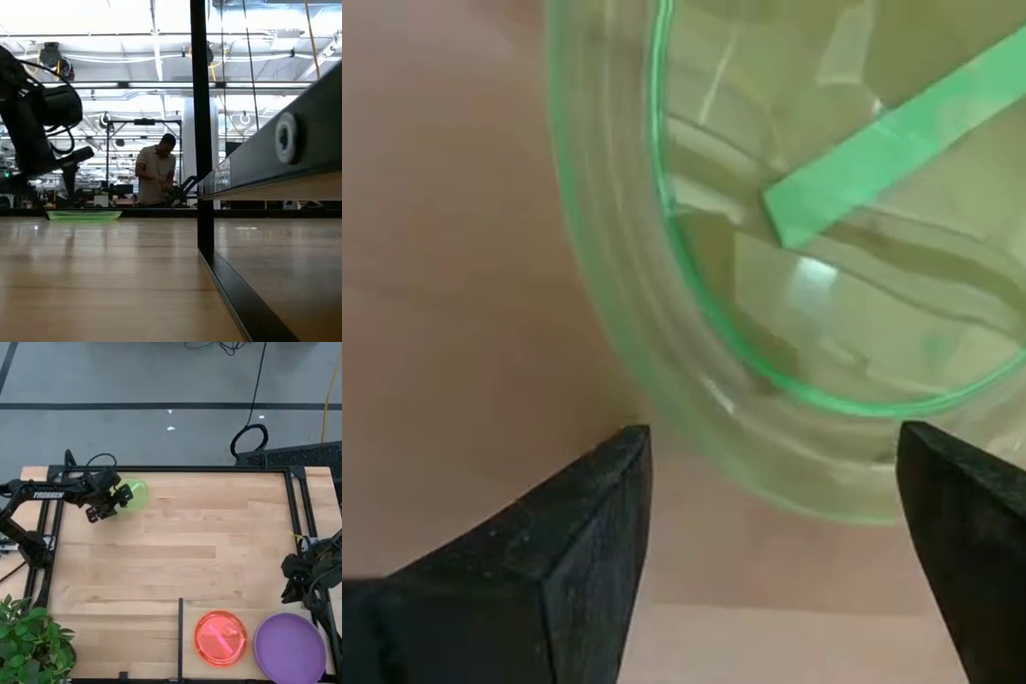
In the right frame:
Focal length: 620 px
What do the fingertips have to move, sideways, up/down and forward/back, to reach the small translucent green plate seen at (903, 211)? right by 0.025 meters, up by 0.040 meters, forward by 0.022 meters
